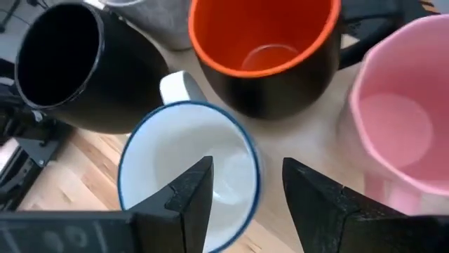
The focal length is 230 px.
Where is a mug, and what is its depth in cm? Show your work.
Location: (116, 72)
Edges: (70, 124), (115, 16)
Size in pixels = sqrt((115 - 70)^2 + (124 - 16)^2) = 117 px
True size ≈ 8.8 cm
Depth = focal length * true size / size in pixels = 230 * 8.8 / 117 = 17.3 cm
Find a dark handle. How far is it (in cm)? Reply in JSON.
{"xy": [370, 11], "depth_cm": 13.0}
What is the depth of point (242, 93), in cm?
13.2
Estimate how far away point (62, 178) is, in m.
0.472
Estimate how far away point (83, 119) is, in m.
0.170
